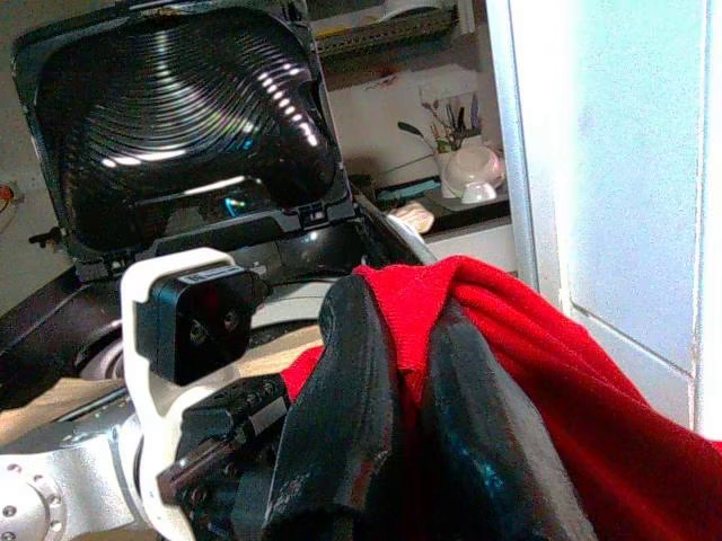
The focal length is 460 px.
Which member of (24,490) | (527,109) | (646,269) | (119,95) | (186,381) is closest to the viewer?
(186,381)

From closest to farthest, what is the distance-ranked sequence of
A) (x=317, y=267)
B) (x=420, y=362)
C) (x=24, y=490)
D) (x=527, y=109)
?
(x=420, y=362) < (x=24, y=490) < (x=527, y=109) < (x=317, y=267)

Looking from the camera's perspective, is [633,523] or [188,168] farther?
[188,168]

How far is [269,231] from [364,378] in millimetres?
771

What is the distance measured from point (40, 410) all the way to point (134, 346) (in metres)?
0.384

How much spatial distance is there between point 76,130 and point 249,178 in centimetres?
27.4

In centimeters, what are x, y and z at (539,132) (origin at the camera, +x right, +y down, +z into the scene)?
(13.9, -10.0, 34.3)

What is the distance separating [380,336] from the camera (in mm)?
72

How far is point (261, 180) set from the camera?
77.5 centimetres

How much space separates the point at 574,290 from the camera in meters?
0.369

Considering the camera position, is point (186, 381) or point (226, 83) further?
point (226, 83)

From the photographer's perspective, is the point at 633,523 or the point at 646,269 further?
the point at 646,269

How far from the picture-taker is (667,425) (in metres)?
0.077

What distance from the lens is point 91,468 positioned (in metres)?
0.199

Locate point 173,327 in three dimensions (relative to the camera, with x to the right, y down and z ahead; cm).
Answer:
(-6.5, 2.3, 16.1)

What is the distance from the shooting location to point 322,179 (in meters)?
0.785

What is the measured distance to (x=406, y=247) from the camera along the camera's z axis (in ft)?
1.874

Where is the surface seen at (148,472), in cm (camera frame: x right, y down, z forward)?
(-7.8, 7.9, 17.0)

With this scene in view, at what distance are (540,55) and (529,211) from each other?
12.3cm

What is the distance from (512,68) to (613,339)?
21.8cm

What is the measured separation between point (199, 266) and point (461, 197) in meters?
1.111

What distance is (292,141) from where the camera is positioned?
747mm

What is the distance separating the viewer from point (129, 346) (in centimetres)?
17.4
